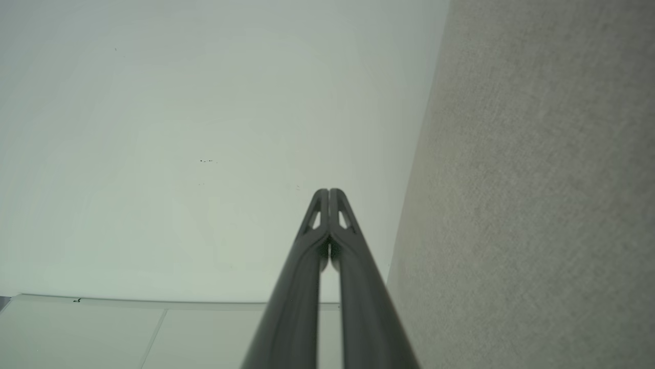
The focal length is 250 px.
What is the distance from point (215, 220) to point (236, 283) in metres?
0.34

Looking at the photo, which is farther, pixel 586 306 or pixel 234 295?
pixel 234 295

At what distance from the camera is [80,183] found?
0.73 m

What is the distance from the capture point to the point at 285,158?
0.68 meters

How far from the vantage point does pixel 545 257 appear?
15.5 cm

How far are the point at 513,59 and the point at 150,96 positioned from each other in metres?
0.71

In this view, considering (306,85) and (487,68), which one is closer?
(487,68)

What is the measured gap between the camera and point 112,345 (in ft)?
2.73

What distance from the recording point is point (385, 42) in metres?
0.52

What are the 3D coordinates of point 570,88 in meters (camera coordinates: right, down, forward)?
(0.140, -0.052, 0.136)

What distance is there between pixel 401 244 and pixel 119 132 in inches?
29.53

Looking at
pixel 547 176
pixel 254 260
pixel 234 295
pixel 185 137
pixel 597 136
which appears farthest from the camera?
pixel 234 295

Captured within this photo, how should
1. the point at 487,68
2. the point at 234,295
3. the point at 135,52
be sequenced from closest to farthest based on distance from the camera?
the point at 487,68, the point at 135,52, the point at 234,295

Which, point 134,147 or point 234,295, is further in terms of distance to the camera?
point 234,295

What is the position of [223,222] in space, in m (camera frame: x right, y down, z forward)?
(-0.336, 0.138, 0.822)

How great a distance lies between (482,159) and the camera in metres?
0.22

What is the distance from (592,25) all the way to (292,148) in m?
0.59

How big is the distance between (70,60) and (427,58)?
0.81 meters

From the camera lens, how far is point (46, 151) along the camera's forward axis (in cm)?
66.6

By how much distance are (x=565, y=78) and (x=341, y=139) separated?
0.52 m

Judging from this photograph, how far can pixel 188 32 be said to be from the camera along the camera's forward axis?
0.52m

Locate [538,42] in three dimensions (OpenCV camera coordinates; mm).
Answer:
(140, -91, 158)

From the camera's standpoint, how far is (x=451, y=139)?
0.898ft
